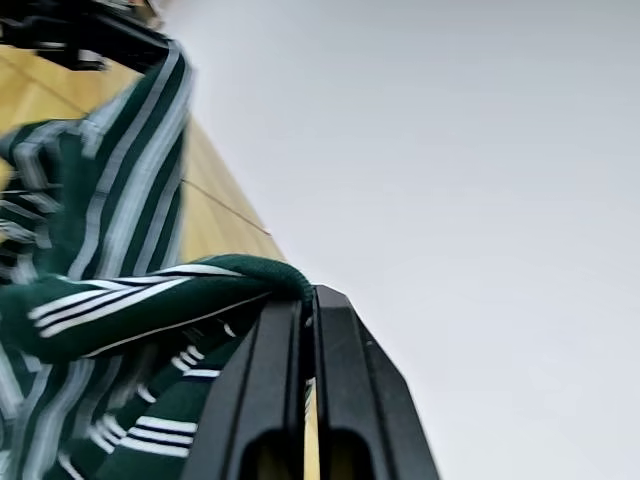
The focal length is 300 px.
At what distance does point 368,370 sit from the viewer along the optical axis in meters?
0.063

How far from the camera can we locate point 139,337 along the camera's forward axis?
3.89 inches

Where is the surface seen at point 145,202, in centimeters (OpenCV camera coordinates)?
(-10.2, -3.2, 17.8)

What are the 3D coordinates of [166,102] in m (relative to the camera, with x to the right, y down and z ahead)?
(-0.095, -0.097, 0.190)

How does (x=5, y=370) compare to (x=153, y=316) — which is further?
(x=5, y=370)

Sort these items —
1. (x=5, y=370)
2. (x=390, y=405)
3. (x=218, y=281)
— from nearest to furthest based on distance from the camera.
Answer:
(x=390, y=405), (x=218, y=281), (x=5, y=370)

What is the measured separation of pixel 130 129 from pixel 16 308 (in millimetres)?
125

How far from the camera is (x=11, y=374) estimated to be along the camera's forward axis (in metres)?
0.156

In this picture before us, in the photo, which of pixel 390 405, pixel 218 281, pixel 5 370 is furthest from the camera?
pixel 5 370

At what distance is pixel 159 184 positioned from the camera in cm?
18.4

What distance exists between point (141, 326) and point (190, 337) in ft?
0.052

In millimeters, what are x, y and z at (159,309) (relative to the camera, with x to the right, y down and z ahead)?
(-50, 16, 95)

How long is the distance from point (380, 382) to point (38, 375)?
0.582 feet

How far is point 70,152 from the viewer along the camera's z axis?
0.191 meters

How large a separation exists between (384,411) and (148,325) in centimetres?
7.8

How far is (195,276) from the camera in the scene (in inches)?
3.66

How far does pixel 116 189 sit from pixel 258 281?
147mm

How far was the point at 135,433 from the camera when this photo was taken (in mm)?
84

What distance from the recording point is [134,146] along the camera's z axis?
0.608 feet

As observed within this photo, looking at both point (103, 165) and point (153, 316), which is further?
point (103, 165)

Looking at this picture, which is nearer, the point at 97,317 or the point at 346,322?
the point at 346,322

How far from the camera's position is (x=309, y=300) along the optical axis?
0.089 meters
